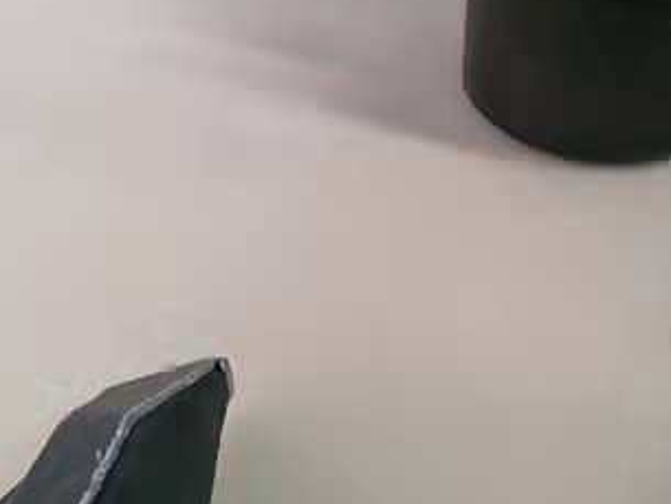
pixel (x=628, y=348) camera depth: 4 in
more distant of pixel (x=489, y=333) / pixel (x=379, y=141): pixel (x=379, y=141)
pixel (x=337, y=467) range from camera: 4 in
